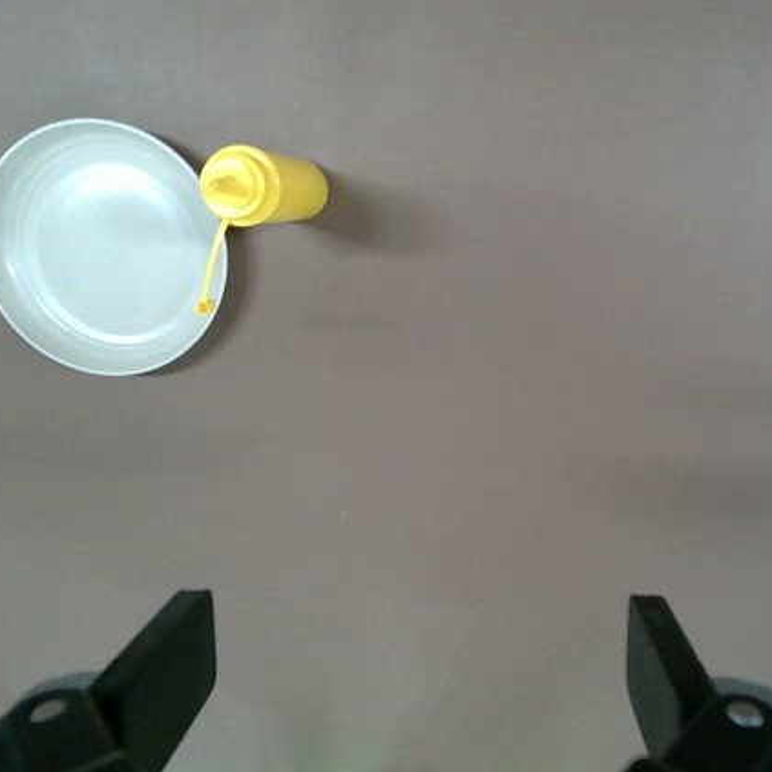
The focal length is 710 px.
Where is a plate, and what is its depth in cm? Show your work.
Position in the image: (93, 230)
Edges: (89, 370), (103, 120)
Apparent size = √((103 - 89)² + (370 - 120)²) = 250 px
True size ≈ 19.6 cm
Distance from the camera = focal length × true size / apparent size = 710 × 19.6 / 250 = 55.7 cm
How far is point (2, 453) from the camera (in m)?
0.610
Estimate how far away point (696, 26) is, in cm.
51.5
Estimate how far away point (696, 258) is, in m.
0.549
